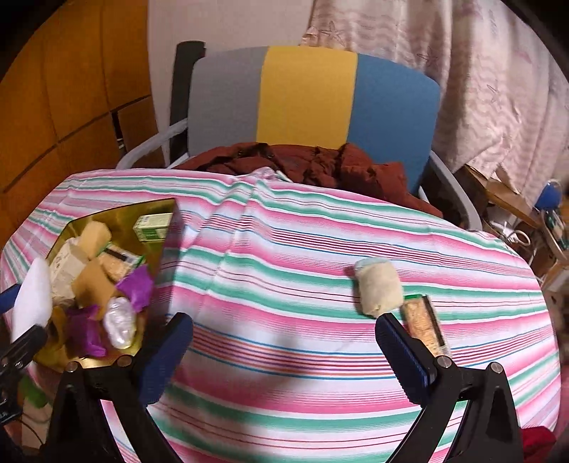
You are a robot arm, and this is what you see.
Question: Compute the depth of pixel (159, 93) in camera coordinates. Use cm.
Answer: Somewhere near 99.3 centimetres.

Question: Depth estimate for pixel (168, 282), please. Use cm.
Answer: 23.8 centimetres from the camera.

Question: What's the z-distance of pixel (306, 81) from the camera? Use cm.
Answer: I'd estimate 66.9 centimetres.

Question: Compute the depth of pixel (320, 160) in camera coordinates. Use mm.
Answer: Around 673 millimetres.

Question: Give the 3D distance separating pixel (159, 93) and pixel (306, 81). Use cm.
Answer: Around 103.0 centimetres.

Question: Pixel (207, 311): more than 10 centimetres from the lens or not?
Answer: yes

